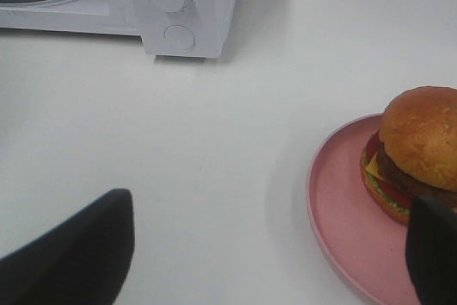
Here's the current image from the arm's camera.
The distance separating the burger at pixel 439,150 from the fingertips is 9.4 in.
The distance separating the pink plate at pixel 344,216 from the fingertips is 10.7 in.
